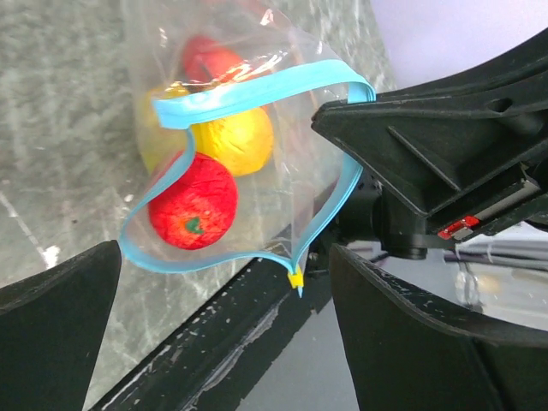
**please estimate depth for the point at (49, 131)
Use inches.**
11.0 in.

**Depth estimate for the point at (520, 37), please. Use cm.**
Depth: 54.1 cm.

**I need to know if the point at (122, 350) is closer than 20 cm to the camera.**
No

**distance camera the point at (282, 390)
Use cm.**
I'd estimate 44.7 cm.

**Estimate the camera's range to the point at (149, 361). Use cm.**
Somewhere near 33.5 cm.

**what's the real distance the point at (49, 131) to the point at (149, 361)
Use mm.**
223 mm or so.

